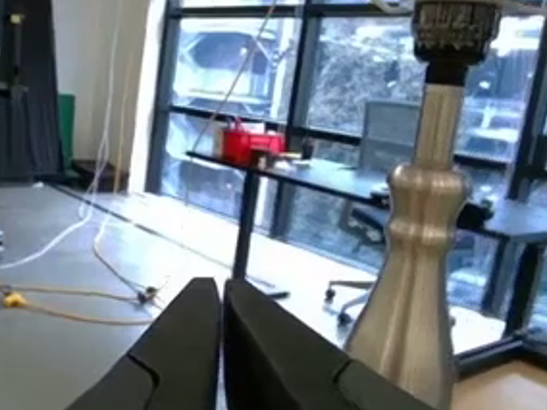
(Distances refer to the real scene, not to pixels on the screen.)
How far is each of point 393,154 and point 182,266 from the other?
1493 millimetres

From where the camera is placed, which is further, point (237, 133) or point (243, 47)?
point (243, 47)

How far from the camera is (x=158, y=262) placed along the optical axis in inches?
146.14

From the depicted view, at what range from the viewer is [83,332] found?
259.4cm

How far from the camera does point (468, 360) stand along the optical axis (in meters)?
0.728

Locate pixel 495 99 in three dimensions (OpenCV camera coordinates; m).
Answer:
(1.192, -0.584, 3.688)

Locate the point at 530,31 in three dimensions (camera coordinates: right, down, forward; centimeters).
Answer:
(133.3, -92.2, 358.4)

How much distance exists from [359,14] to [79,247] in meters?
2.351

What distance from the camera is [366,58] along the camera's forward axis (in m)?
4.171

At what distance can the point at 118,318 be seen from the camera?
9.193 ft

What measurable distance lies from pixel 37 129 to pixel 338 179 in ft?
9.766

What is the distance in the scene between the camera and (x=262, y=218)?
4.572 m

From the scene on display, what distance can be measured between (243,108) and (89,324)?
2.479 m

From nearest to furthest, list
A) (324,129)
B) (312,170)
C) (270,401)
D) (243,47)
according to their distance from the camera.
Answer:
(270,401) < (312,170) < (324,129) < (243,47)

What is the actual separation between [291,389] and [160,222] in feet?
14.831

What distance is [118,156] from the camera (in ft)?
16.659

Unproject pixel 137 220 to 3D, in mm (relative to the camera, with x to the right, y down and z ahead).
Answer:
(-1003, 114, 4489)

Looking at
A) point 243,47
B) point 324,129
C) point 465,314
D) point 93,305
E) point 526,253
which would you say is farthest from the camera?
point 243,47

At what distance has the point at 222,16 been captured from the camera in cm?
485.4

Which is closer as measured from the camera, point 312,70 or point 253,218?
point 253,218

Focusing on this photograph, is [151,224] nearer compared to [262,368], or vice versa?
[262,368]

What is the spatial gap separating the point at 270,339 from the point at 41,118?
4.868 meters

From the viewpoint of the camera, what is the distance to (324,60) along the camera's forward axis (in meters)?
4.372
